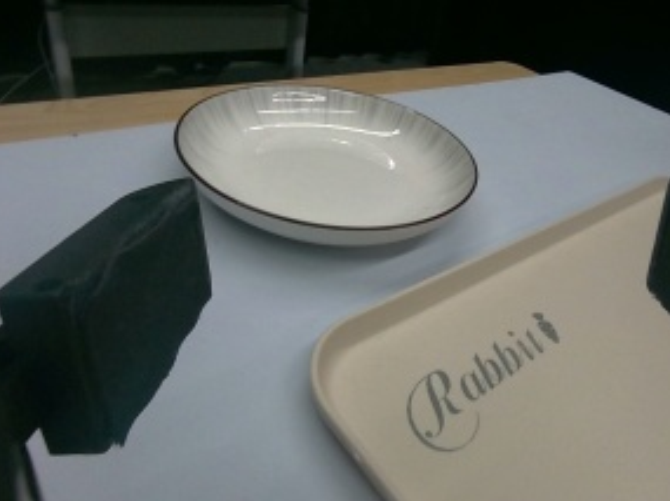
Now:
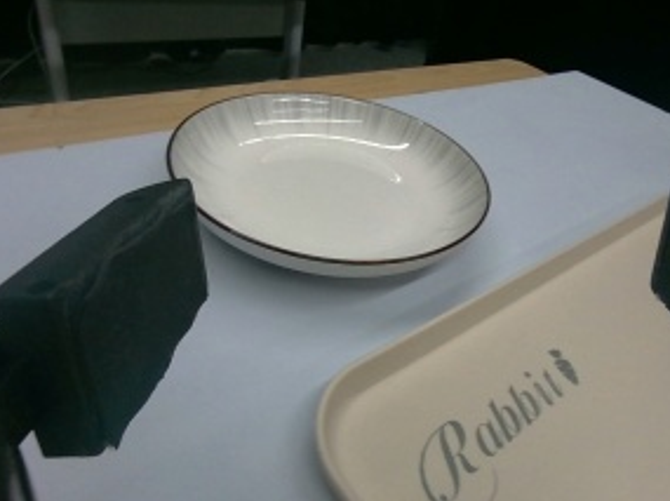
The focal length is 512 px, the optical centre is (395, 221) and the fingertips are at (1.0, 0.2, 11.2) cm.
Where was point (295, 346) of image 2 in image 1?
[293, 306]
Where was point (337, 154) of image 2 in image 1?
[334, 141]
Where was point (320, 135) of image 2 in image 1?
[318, 123]
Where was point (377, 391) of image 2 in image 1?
[368, 344]
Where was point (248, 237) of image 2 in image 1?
[250, 206]
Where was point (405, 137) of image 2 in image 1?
[399, 126]
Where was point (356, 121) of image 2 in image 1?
[352, 111]
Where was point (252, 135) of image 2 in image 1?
[254, 123]
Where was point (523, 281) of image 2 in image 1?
[508, 251]
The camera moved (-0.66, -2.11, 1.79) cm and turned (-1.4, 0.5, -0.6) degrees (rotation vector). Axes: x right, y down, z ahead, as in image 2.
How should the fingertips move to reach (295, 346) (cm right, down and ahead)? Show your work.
Match in image 1: (293, 306)
Lens distortion: small
Corrected for the turn = (293, 306) rotated by (1.4, -0.5, 0.6) degrees = (288, 292)
Shift in y = 292 - 346 = -54 px
Pixels from centre = 292 - 221 = 71 px
Depth = (focal length * move down - pixels from centre * move ahead) / shift = (512 * (-2.11) - 71 * 1.79) / (-54) = (-1080.32 - 127.09) / (-54) = -1207.41 / (-54) = 22.4 cm
Right of the camera = (x - centre x) * depth / focal length = (295 - 395) * 22.4 / 512 = -4.4 cm
Down from the camera = (y - centre y) * depth / focal length = (346 - 221) * 22.4 / 512 = 5.5 cm
Offset = (right, down, depth) - fingertips = (-4.4, 5.5, 22.4) - (1.0, 0.2, 11.2) = (-5.4, 5.3, 11.2) cm
Between the fingers? no
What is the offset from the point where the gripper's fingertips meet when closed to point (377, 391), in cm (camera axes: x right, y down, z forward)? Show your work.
Match in image 1: (368, 344)
Lens distortion: small
Corrected for the turn = (368, 344) rotated by (1.4, -0.5, 0.6) degrees = (362, 331)
Shift in y = 331 - 391 = -60 px
Pixels from centre = 331 - 221 = 110 px
Depth = (focal length * move down - pixels from centre * move ahead) / shift = (512 * (-2.11) - 110 * 1.79) / (-60) = (-1080.32 - 196.9) / (-60) = -1277.22 / (-60) = 21.3 cm
Right of the camera = (x - centre x) * depth / focal length = (377 - 395) * 21.3 / 512 = -0.7 cm
Down from the camera = (y - centre y) * depth / focal length = (391 - 221) * 21.3 / 512 = 7.1 cm
Offset = (right, down, depth) - fingertips = (-0.7, 7.1, 21.3) - (1.0, 0.2, 11.2) = (-1.7, 6.9, 10.1) cm
Between the fingers? no
